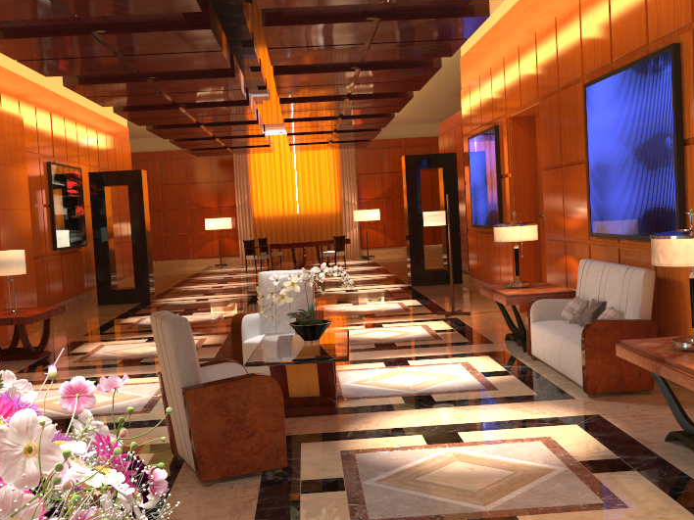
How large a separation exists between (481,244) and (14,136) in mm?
7140

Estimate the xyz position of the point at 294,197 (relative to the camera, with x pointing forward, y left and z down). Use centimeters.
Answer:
(2777, 168, -201)

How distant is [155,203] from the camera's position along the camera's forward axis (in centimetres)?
2767

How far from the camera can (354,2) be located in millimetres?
7414

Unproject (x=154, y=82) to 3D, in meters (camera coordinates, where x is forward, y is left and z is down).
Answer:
(11.08, 2.46, -2.26)

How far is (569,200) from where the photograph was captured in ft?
29.9

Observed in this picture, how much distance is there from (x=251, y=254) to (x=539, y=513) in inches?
770

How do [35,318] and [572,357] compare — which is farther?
[35,318]

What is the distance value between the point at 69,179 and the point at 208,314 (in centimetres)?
385

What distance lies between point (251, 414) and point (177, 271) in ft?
69.4

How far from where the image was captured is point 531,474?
4.80 metres

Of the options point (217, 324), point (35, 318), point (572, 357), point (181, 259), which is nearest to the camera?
point (572, 357)

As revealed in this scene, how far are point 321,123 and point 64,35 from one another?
9.59 m

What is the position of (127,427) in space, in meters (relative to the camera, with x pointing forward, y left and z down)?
(6.42, 1.62, 1.24)

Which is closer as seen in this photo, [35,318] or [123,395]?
[123,395]

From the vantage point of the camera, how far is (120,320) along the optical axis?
13528 mm

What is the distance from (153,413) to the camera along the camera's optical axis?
22.4 feet

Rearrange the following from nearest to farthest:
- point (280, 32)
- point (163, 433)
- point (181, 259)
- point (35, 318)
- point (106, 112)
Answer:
point (163, 433)
point (280, 32)
point (35, 318)
point (106, 112)
point (181, 259)

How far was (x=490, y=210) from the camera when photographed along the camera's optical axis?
12.7 m

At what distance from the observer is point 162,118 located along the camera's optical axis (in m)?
15.0

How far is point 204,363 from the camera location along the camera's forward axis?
552 cm

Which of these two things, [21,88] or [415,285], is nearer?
[21,88]

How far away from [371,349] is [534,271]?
3353mm
